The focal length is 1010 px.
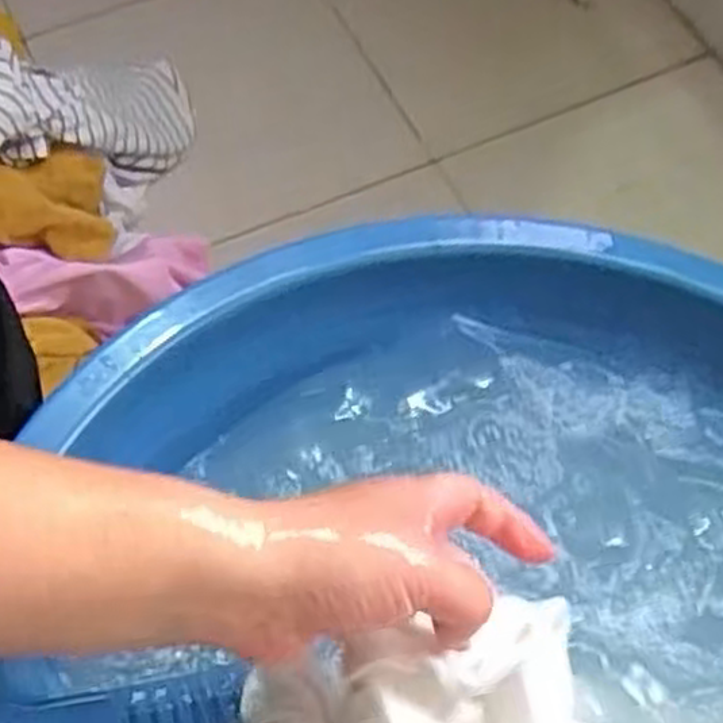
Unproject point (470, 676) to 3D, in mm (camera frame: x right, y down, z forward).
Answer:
(38, 112, 359)

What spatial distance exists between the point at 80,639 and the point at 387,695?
0.116 metres

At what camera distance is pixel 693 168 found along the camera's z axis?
3.429ft

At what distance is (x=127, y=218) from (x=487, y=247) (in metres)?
0.484

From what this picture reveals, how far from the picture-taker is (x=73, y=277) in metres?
0.786

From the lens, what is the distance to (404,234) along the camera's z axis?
50.0 cm

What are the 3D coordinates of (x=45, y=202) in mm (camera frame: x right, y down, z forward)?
(-255, -128, 797)

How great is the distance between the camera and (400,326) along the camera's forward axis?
0.513 m

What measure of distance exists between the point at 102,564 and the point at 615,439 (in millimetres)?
287

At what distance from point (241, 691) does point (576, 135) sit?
0.764 metres

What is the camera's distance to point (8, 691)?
364mm

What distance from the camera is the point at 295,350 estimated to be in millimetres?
496

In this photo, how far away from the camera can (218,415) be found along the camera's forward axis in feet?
1.594

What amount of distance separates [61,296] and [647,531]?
49.0 centimetres

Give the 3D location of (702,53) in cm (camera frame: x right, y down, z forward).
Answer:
(31.3, -28.7, 110.4)

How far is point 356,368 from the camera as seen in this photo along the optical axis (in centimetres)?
51.5

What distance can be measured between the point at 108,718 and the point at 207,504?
0.121 m

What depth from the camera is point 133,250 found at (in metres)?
0.834
